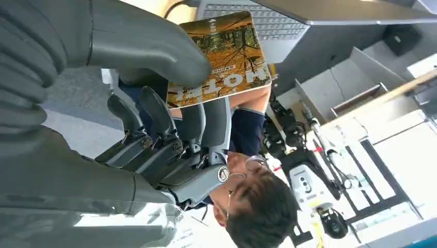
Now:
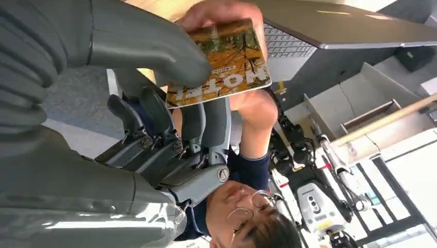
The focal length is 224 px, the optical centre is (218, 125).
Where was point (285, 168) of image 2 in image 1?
[278, 151]
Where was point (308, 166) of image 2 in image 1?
[300, 149]
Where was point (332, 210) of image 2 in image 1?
[322, 189]
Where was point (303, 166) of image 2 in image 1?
[295, 148]
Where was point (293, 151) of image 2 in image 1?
[286, 135]
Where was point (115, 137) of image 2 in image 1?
[109, 125]
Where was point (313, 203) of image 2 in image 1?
[304, 184]
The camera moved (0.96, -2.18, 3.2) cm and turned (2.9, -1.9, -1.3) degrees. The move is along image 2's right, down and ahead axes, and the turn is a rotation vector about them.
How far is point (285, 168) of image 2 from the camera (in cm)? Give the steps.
Match in image 1: (278, 151)
Lens distortion: small
Without the rotation = (278, 151) rotated by (-2.9, 1.9, 1.3) degrees = (286, 164)
Shift in y = 164 - 168 = -4 px, too small to triangulate
Depth ≈ 165.7 cm
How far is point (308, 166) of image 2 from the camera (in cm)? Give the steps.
Match in image 1: (300, 149)
Lens distortion: small
Without the rotation = (300, 149) rotated by (-2.9, 1.9, 1.3) degrees = (308, 163)
Shift in y = 163 - 166 = -3 px, too small to triangulate
Depth ≈ 160.5 cm
